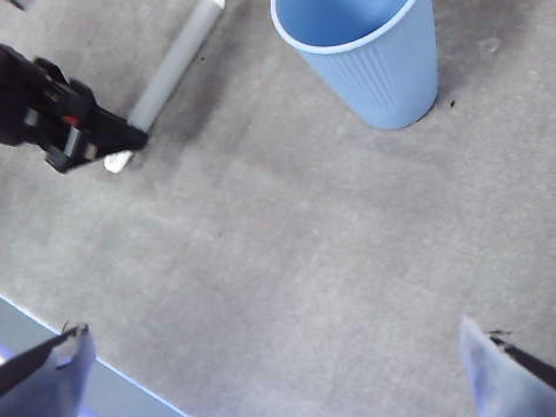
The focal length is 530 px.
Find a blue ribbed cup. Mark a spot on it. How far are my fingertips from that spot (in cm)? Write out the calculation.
Where the fingertips would meet: pixel (282, 339), depth ~ 13.4 cm
Blue ribbed cup: pixel (353, 11), depth ~ 32.7 cm
Ahead = object depth - fingertip depth = 32.7 - 13.4 = 19.3 cm
Right of the fingertips ~ 4.3 cm
Down from the fingertips ~ -16.3 cm
Total distance = sqrt(ahead**2 + right**2 + down**2) = sqrt(19.3**2 + 4.3**2 + (-16.3)**2) = 25.6 cm
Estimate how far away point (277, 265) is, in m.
0.360
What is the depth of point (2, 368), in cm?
10.2
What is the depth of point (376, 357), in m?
0.315
